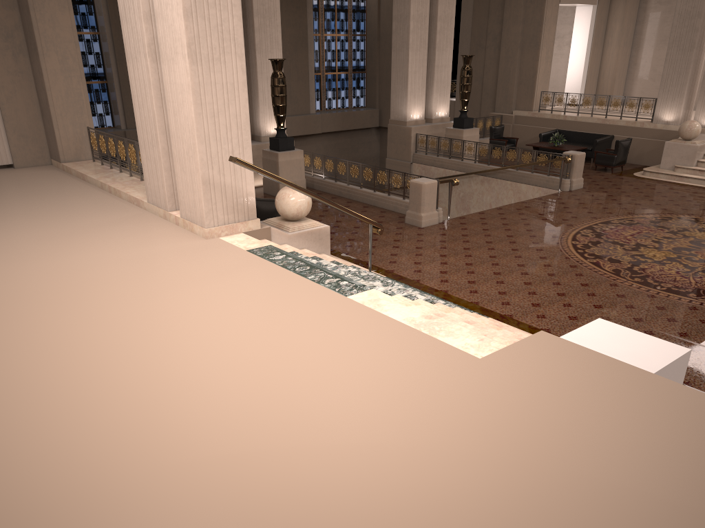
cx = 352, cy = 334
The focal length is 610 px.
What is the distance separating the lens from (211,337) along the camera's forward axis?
4.78 meters

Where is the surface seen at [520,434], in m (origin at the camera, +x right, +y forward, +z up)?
(0.99, 3.59, -0.60)

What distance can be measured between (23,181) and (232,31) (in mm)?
5696

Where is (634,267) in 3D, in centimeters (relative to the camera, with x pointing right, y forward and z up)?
(426, 917, 99)

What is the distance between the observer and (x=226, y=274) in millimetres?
6099

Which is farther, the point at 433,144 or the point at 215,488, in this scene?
the point at 433,144

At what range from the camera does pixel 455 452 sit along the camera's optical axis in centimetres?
344

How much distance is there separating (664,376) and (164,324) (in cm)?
401

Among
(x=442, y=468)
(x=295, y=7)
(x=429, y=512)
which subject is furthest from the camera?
(x=295, y=7)

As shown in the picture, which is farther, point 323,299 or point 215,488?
point 323,299

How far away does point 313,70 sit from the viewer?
2233 centimetres

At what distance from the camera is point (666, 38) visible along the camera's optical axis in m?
20.8

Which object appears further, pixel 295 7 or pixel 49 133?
pixel 295 7

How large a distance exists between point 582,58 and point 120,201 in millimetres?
18742

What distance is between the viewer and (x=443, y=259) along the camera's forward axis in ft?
31.2

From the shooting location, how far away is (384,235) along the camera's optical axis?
10.7 m

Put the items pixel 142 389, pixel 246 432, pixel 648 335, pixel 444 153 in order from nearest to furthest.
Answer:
1. pixel 246 432
2. pixel 142 389
3. pixel 648 335
4. pixel 444 153

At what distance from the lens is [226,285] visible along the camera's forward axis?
5.82m

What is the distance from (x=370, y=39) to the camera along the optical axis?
2385 centimetres

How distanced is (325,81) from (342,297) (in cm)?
2028

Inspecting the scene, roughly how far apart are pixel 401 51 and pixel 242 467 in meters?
15.8

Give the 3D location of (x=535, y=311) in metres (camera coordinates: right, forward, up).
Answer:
(2.31, 7.65, 0.27)

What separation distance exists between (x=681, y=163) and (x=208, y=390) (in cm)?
1511
